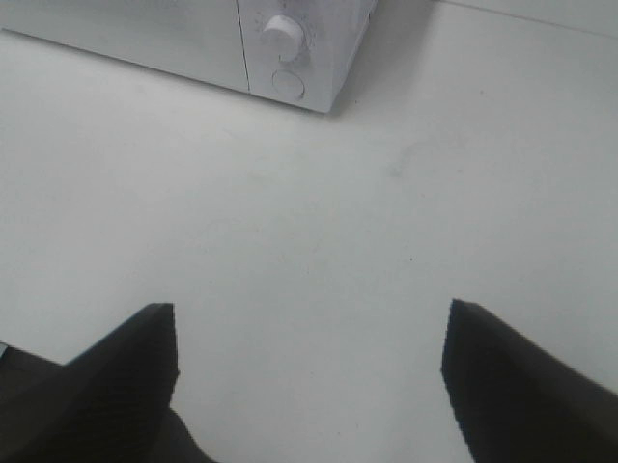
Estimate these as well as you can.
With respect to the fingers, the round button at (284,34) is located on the left.
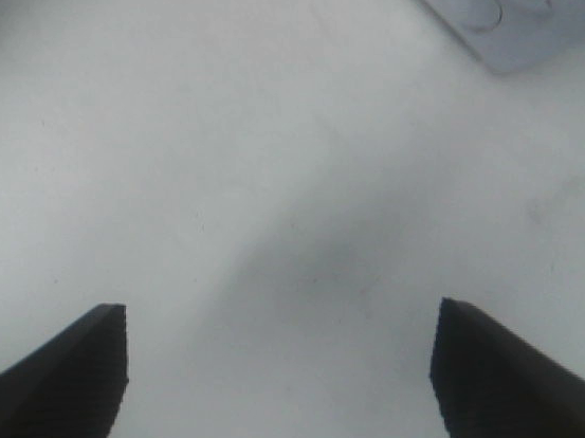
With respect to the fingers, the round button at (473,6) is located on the right.
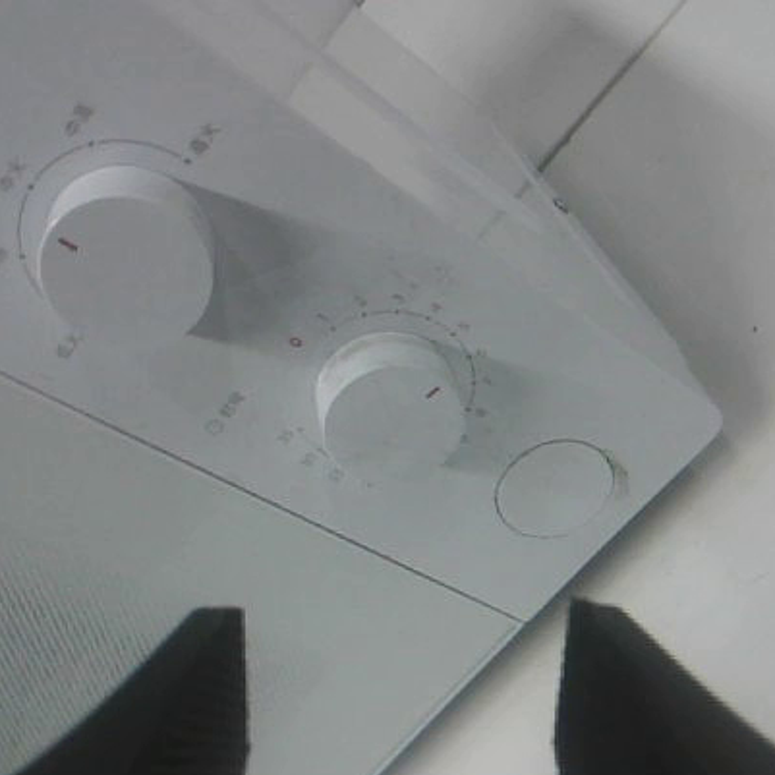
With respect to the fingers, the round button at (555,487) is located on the right.
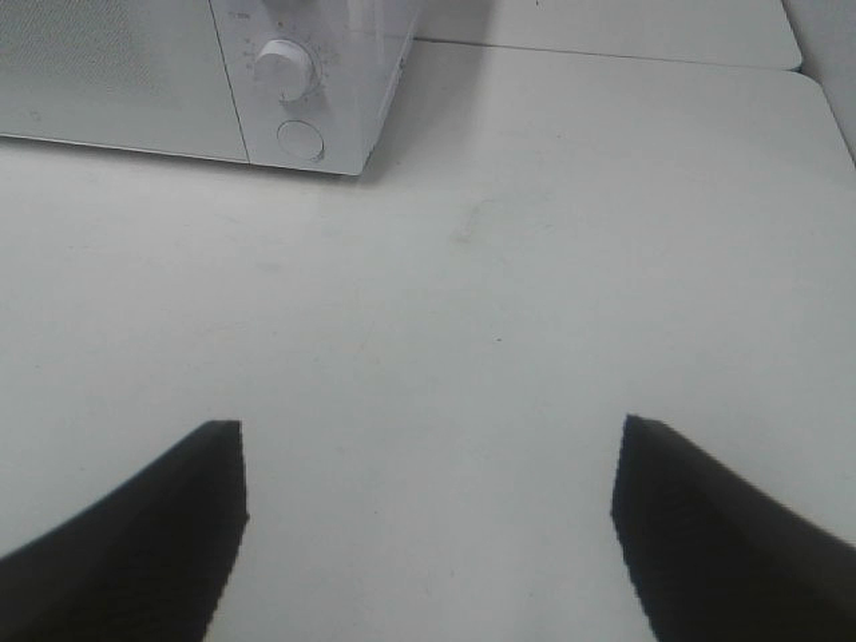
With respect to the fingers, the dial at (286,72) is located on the left.
